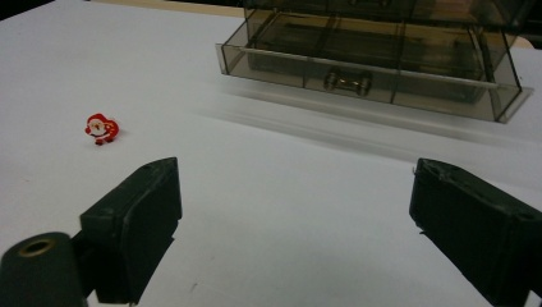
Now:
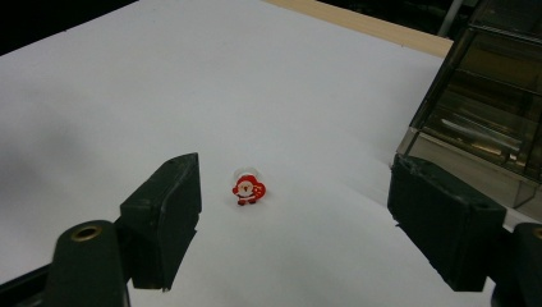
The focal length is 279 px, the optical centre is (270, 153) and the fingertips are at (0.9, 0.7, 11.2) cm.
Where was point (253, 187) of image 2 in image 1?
[104, 125]
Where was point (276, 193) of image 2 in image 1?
[133, 132]
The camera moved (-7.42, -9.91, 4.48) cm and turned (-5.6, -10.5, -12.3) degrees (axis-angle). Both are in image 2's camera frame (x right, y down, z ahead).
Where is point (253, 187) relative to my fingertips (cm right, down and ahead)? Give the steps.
Match in image 1: (104, 125)
Lens distortion: small
Without the rotation = (104, 125) rotated by (5.6, 10.5, 12.3) degrees = (176, 73)
Shift in y = 73 − 187 = -114 px
Pixels from centre = 73 − 153 = -80 px
Depth = (focal length × move down − pixels from centre × move ahead) / shift = (279 × (-9.91) − (-80) × 4.48) / (-114) = (-2764.89 − (-358.4)) / (-114) = -2406.49 / (-114) = 21.1 cm
Right of the camera = (x − centre x) × depth / focal length = (253 − 270) × 21.1 / 279 = -1.3 cm
Down from the camera = (y − centre y) × depth / focal length = (187 − 153) × 21.1 / 279 = 2.6 cm
Offset = (right, down, depth) − fingertips = (-1.3, 2.6, 21.1) − (0.9, 0.7, 11.2) = (-2.2, 1.9, 9.9) cm
Between the fingers? no
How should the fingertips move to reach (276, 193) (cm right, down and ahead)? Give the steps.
Match in image 1: (133, 132)
Lens distortion: small
Without the rotation = (133, 132) rotated by (5.6, 10.5, 12.3) degrees = (200, 85)
Shift in y = 85 − 193 = -108 px
Pixels from centre = 85 − 153 = -68 px
Depth = (focal length × move down − pixels from centre × move ahead) / shift = (279 × (-9.91) − (-68) × 4.48) / (-108) = (-2764.89 − (-304.64)) / (-108) = -2460.25 / (-108) = 22.8 cm
Right of the camera = (x − centre x) × depth / focal length = (276 − 270) × 22.8 / 279 = 0.5 cm
Down from the camera = (y − centre y) × depth / focal length = (193 − 153) × 22.8 / 279 = 3.3 cm
Offset = (right, down, depth) − fingertips = (0.5, 3.3, 22.8) − (0.9, 0.7, 11.2) = (-0.4, 2.6, 11.6) cm
Between the fingers? no
